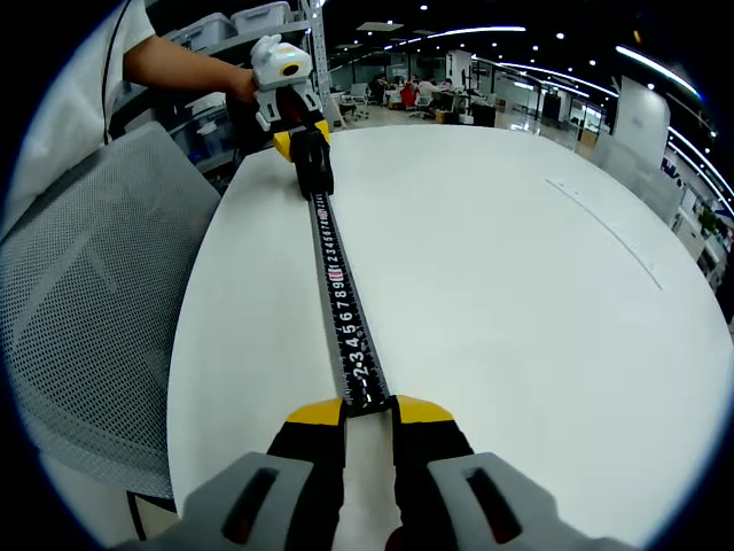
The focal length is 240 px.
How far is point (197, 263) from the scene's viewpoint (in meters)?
0.225

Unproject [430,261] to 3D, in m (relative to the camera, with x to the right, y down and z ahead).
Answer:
(0.051, -0.019, 0.206)

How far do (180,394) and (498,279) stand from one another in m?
0.274

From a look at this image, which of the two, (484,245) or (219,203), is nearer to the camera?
(484,245)

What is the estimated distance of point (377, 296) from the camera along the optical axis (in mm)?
183

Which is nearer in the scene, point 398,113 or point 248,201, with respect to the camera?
point 248,201

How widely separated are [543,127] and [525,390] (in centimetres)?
620.8

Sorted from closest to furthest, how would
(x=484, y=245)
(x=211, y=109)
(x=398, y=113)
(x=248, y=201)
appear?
(x=484, y=245) → (x=248, y=201) → (x=211, y=109) → (x=398, y=113)

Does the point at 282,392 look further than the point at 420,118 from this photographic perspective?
No

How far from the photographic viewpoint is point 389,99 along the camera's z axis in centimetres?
435.8

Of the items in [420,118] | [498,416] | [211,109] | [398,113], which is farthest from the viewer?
[398,113]

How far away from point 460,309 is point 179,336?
0.237 metres

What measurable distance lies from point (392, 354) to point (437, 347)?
30 millimetres

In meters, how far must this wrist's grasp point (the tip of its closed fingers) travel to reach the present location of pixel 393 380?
0.016

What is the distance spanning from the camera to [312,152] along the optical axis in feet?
0.845

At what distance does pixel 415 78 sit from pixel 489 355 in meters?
6.436

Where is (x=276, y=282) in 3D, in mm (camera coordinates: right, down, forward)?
(-81, 0, 198)

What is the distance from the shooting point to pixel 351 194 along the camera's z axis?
296mm

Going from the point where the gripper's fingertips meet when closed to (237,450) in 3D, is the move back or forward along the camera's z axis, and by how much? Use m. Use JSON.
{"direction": "back", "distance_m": 0.020}

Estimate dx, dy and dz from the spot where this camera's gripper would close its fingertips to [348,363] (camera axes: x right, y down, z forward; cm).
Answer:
(-1.7, -1.7, 0.5)

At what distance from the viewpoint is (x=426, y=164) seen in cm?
36.3

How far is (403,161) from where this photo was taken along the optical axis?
1.234ft

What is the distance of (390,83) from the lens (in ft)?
14.190

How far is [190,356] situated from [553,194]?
1.713ft

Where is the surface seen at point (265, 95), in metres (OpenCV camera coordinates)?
(-0.154, -0.271, 0.247)

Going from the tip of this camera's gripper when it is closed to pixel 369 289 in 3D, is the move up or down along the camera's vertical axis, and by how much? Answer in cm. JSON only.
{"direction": "up", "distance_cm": 5.7}

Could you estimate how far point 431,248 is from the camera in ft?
0.710
